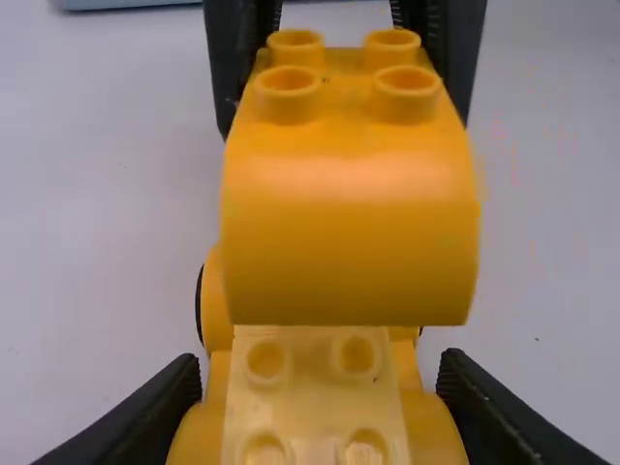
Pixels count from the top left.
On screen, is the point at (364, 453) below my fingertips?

yes

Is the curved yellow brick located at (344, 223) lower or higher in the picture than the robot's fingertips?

higher

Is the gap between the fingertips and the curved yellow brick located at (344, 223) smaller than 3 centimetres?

no

